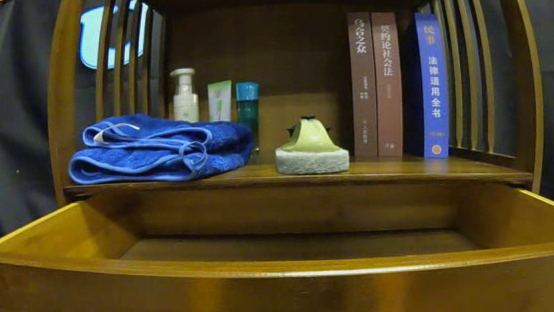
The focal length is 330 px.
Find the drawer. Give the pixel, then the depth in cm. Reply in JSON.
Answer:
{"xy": [293, 309], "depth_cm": 12.5}

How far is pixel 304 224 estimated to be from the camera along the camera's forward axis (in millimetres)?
409

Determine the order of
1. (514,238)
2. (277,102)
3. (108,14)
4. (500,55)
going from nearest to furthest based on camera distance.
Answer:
(514,238), (108,14), (277,102), (500,55)

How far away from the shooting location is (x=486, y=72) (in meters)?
0.367

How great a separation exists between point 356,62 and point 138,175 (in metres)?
0.352

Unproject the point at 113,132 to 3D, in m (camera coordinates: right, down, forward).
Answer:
(-0.186, -0.038, 0.341)

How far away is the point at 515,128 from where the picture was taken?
0.787 meters

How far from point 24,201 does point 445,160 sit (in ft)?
4.376

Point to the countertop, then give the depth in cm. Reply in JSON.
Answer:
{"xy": [393, 170], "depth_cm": 32.2}

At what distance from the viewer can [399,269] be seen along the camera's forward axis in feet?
0.400

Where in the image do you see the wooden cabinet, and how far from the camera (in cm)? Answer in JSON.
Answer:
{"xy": [293, 44], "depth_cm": 63.4}

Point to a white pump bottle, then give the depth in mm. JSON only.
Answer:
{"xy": [185, 96], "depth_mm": 545}

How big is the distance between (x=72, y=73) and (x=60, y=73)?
21 millimetres

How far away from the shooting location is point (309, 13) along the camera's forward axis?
2.057 ft

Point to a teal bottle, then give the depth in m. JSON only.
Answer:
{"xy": [248, 104], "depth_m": 0.539}

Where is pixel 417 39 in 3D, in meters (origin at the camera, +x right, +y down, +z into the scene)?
(0.206, -0.216, 0.442)

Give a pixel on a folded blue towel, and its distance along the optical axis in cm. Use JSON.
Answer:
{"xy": [159, 147], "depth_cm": 31.3}

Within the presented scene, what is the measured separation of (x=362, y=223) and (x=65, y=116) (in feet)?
1.314

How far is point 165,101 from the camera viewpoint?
62.0 centimetres

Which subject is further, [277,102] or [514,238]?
[277,102]

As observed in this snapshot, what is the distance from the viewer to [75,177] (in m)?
0.314

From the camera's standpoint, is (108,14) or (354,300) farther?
(108,14)

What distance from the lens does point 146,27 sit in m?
0.537
